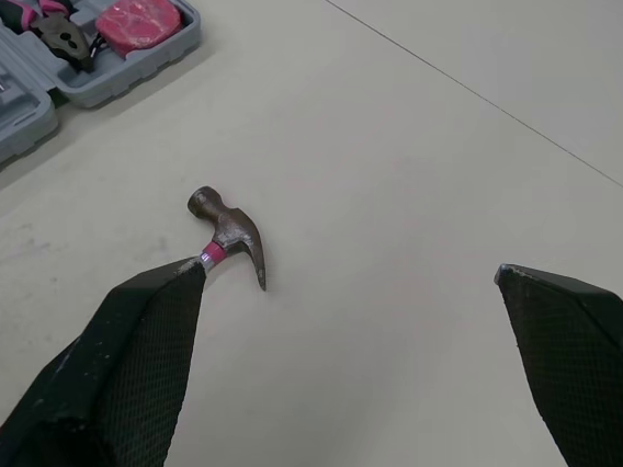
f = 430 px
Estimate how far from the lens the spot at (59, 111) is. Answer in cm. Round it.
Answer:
31 cm
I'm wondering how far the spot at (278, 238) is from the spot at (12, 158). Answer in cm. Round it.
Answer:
19 cm
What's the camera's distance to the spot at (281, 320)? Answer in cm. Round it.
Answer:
25 cm
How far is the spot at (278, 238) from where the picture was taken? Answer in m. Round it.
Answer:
0.27 m
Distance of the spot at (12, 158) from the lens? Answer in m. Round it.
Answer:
0.29 m
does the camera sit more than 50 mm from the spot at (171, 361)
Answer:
Yes
